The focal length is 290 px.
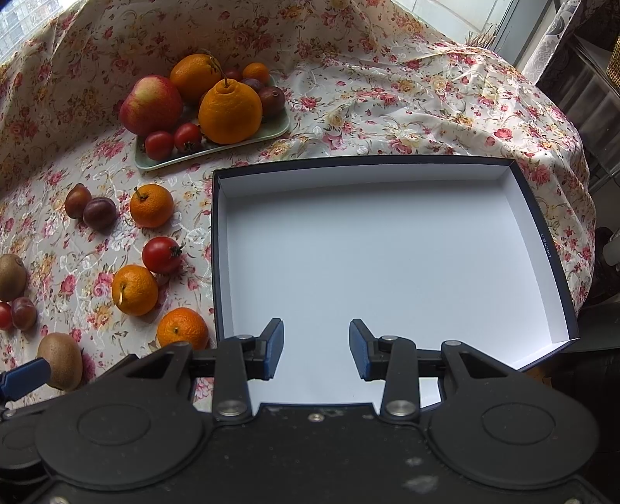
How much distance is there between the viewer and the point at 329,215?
0.262 meters

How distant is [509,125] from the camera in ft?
1.007

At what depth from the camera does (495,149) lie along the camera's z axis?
0.297 meters

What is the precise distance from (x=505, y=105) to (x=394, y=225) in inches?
11.37

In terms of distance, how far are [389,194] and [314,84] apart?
0.667 feet

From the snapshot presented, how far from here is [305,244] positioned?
249mm

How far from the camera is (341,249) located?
25.0 centimetres

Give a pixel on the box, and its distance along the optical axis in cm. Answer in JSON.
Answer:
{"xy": [550, 248], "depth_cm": 23.3}

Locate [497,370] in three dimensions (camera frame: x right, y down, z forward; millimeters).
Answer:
(51, 33, 67)

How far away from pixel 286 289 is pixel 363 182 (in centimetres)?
12.8

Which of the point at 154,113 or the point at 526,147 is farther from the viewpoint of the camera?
the point at 526,147

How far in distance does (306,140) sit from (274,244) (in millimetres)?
119

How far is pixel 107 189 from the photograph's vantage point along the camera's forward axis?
26.2 centimetres

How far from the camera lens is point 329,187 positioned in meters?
0.273

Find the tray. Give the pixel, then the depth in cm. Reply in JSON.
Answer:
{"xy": [280, 128], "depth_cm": 30.1}

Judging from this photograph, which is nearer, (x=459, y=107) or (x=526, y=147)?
(x=526, y=147)

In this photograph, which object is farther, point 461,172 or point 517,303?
point 461,172

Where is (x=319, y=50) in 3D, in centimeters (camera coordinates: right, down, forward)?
(0.2, -30.5, 35.5)

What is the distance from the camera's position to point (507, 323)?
235 millimetres
